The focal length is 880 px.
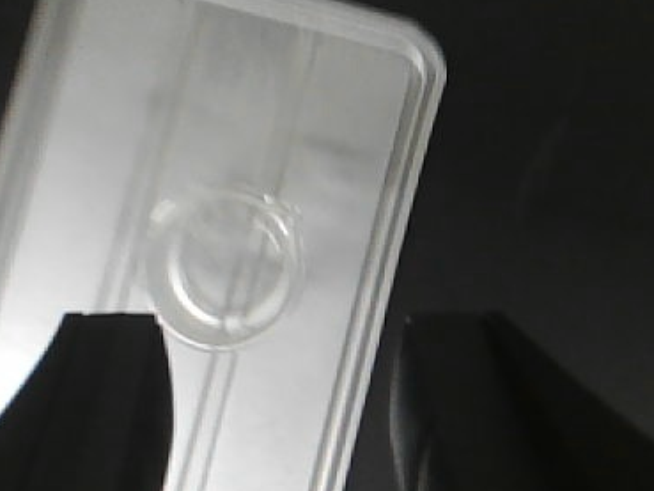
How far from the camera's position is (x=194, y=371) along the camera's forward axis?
32.7 cm

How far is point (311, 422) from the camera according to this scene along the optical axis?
0.329 m

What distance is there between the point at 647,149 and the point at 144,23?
7.80 inches

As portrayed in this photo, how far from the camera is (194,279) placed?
327 millimetres

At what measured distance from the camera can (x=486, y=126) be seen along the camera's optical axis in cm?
33.8

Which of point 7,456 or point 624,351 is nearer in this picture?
point 7,456

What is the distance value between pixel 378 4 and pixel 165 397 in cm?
25.4

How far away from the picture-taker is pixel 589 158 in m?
0.340

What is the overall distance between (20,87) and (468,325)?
0.861ft

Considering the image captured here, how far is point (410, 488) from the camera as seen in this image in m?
0.109

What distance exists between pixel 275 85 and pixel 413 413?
0.242 m

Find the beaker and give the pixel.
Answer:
[225, 266]

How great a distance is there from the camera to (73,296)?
1.065ft

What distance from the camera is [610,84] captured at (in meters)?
0.341

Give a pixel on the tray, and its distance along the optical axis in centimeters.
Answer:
(71, 68), 32.5 centimeters

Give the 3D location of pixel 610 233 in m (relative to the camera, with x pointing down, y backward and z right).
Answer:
(-0.005, -0.340, 0.106)

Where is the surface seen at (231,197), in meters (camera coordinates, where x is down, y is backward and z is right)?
(-0.018, -0.329, -0.036)

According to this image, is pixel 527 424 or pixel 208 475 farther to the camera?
pixel 208 475
